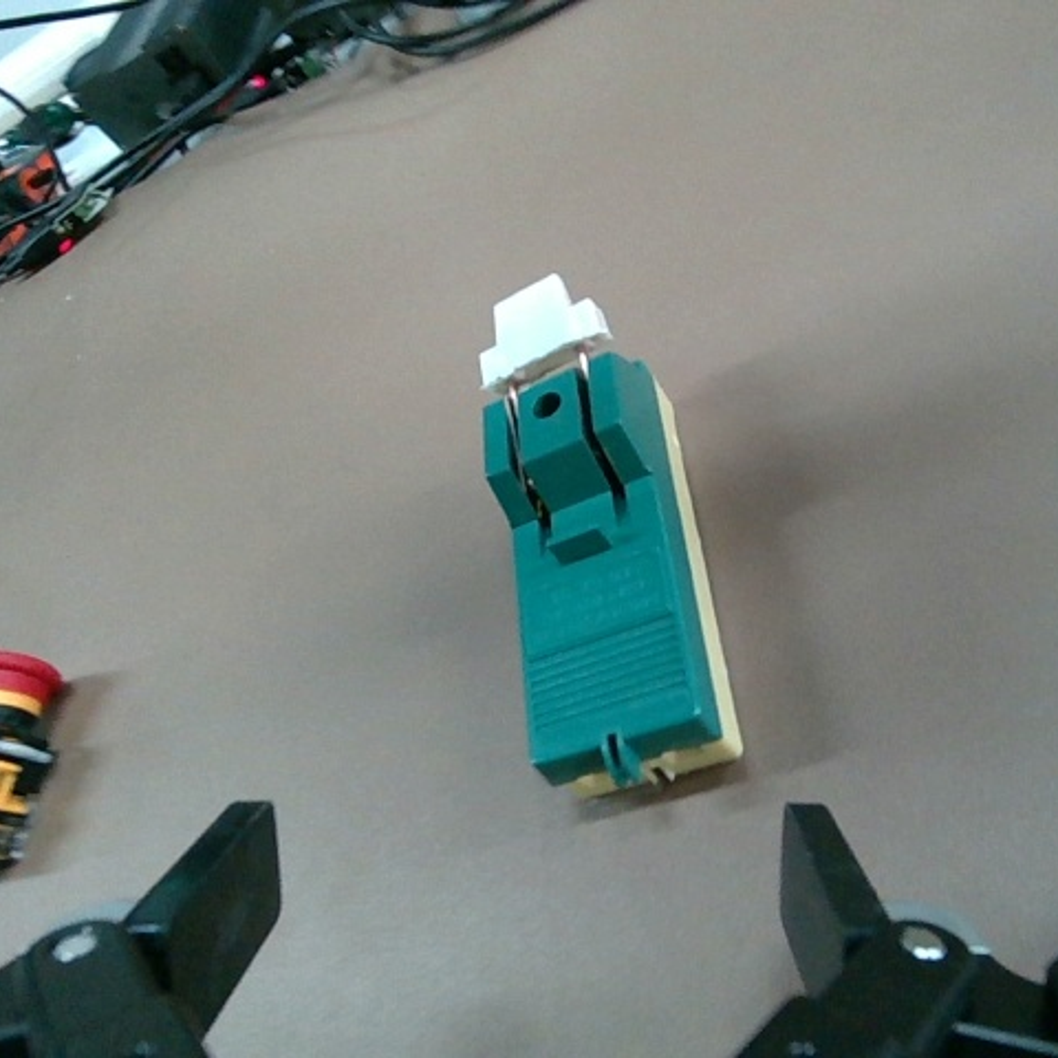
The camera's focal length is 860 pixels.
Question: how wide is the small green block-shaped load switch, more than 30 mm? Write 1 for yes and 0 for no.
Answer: 1

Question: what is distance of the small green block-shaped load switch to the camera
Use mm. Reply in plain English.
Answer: Depth: 198 mm.

